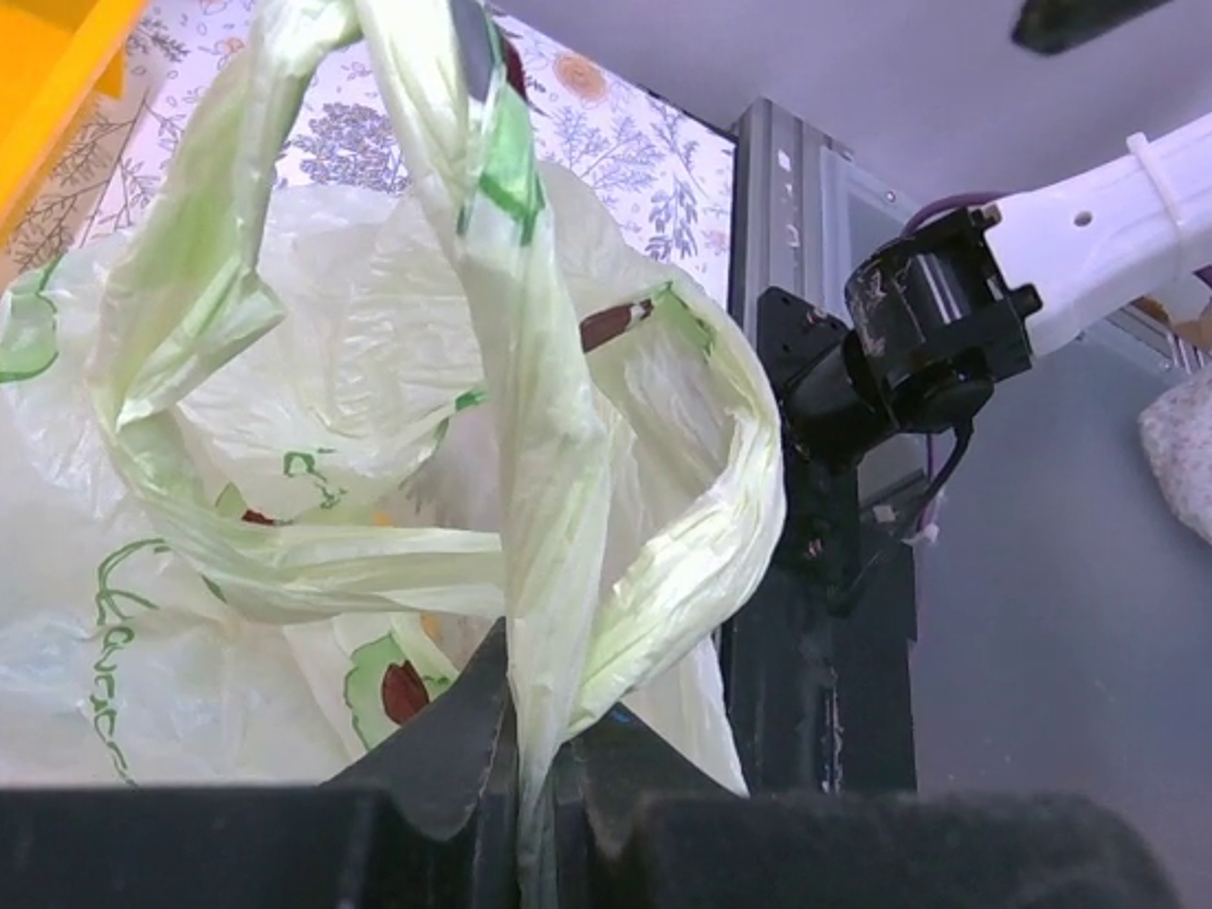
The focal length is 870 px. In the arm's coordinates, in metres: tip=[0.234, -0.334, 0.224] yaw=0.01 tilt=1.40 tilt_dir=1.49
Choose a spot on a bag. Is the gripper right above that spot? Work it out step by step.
Bag: pixel (168, 615)
Going straight down, the gripper lands at: (300, 828)
Gap right in the picture ≈ -0.059 m
Gap up in the picture ≈ 0.044 m
Picture right, in the arm's axes = (cos(yaw), sin(yaw)) = (cos(0.01), sin(0.01)) = (1.000, 0.010)
Picture up, in the arm's axes = (-sin(yaw), cos(yaw)) = (-0.010, 1.000)
Move = gap right × picture right + gap up × picture up = -0.059 × (1.000, 0.010) + 0.044 × (-0.010, 1.000) = (-0.059, 0.043) m
Target = tip + move = (0.234, -0.334) + (-0.059, 0.043) = (0.175, -0.291) m
Length of the move = √((-0.059)² + 0.043²) = 0.073 m
Lined up (within 0.02 m)? 0.073 ≥ 0.02, so no
